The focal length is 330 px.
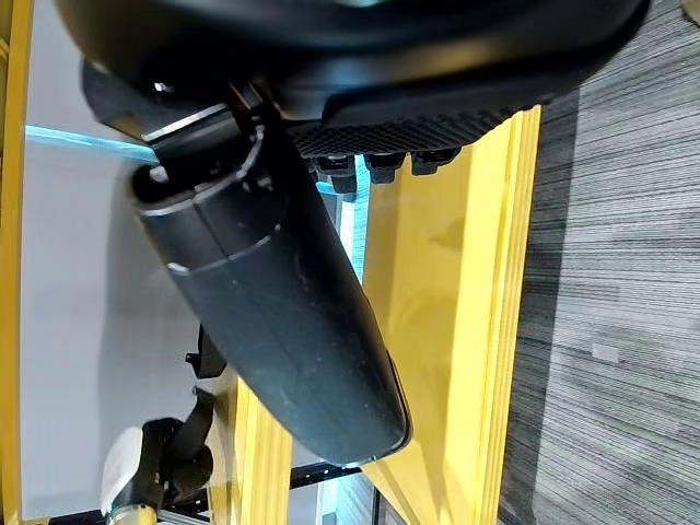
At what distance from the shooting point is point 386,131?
2.62 inches

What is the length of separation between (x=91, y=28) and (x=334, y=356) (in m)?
0.064

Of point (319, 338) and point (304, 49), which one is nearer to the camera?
point (304, 49)

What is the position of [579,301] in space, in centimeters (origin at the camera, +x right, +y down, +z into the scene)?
(39.1, 4.8, 56.2)

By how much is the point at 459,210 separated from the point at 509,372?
27.7 cm

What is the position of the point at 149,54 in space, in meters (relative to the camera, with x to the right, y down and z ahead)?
(-0.027, -0.030, 0.044)

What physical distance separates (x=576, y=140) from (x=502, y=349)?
406mm

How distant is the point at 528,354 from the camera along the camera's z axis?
2.086 ft

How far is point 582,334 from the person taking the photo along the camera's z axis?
0.552 m

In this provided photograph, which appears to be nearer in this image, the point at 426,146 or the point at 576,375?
the point at 426,146

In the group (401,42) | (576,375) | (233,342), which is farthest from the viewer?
(576,375)

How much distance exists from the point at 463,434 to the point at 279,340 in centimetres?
53.7

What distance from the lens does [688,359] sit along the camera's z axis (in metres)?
0.430

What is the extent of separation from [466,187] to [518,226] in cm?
11.8

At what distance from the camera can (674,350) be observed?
0.445m

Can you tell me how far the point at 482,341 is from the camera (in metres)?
0.500

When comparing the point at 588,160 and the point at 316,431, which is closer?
the point at 316,431

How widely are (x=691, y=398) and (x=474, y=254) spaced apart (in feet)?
1.095

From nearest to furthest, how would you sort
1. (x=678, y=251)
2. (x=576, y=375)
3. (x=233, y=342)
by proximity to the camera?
(x=233, y=342), (x=678, y=251), (x=576, y=375)

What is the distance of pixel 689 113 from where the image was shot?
17.42 inches

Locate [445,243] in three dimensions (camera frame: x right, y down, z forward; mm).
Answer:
(177, -55, 604)

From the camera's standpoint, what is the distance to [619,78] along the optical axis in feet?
1.745

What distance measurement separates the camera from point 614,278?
51.8 cm
